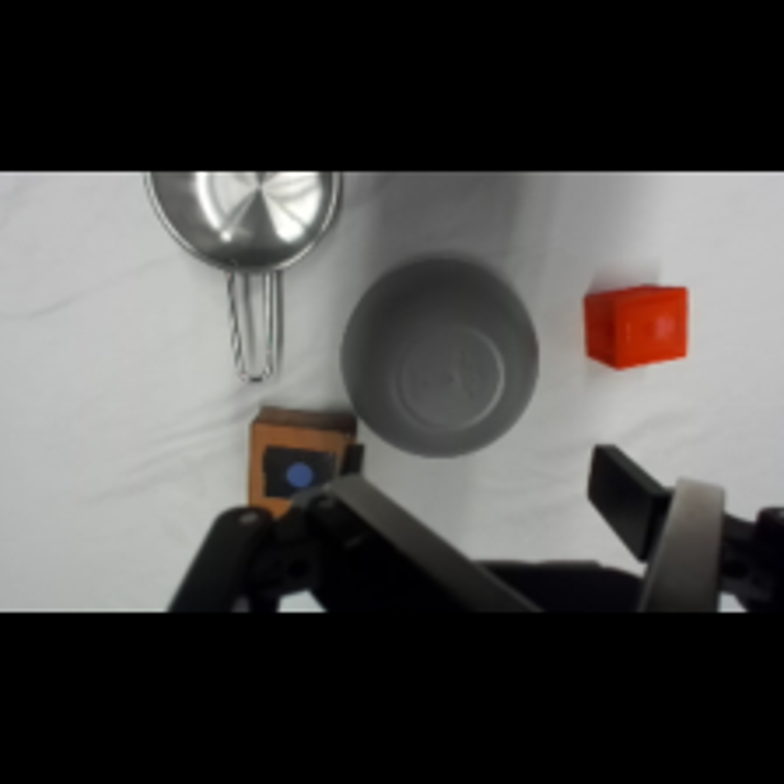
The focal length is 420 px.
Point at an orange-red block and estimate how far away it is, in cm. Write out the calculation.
Pixel: (635, 327)
Edges: (637, 288), (637, 365)
Apparent span = 365 - 288 = 77 px
Physical span ~ 6.3 cm
Distance = focal length * physical span / apparent span = 420 * 6.3 / 77 = 34.4 cm
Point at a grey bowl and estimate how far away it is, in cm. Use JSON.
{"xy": [439, 355], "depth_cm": 32.8}
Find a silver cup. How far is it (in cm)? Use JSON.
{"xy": [246, 215], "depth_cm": 34.5}
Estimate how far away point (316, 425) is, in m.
0.374
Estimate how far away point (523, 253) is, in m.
0.371
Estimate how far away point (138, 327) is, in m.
0.371
